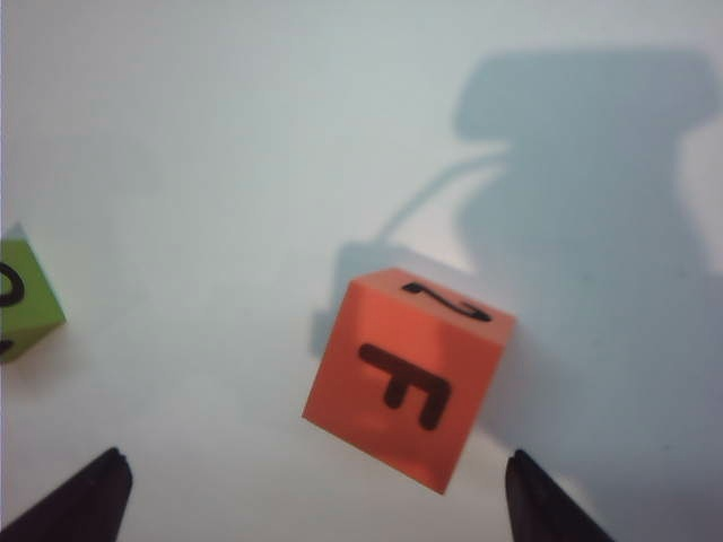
34cm: is point (250,387) farther than that from the camera? Answer: no
30cm: is the orange-red cube at (408,379) farther than that from the camera? Answer: no
25cm: is point (532,87) farther than that from the camera? Answer: no
40cm: is point (663,337) farther than that from the camera? Answer: no
20cm: is point (217,382) farther than that from the camera? Answer: yes
60cm: is point (245,483) farther than that from the camera? Answer: no
I'd like to know the distance between point (105,176) and point (245,483). Answer: That's roughly 16.4cm.
Along the viewing direction, how far away is point (105,176)? Answer: Roughly 25.6cm from the viewpoint.
